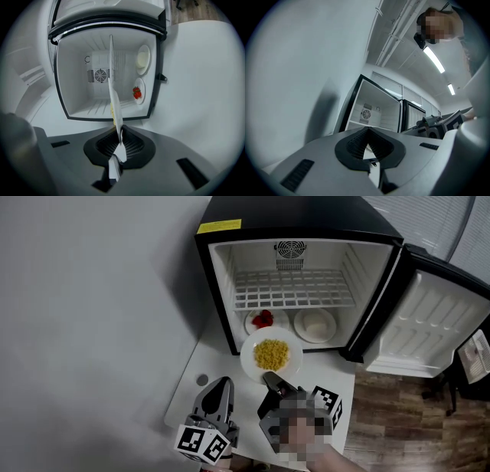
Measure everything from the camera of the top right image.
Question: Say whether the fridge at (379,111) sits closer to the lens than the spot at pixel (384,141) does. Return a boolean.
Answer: false

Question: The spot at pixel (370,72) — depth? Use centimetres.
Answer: 160.0 cm

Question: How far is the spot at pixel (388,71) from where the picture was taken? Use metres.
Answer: 1.833 m

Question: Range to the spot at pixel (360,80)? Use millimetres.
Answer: 316 mm

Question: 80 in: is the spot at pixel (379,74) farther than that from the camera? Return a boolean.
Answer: false

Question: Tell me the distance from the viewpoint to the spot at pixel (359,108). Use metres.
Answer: 0.493 m

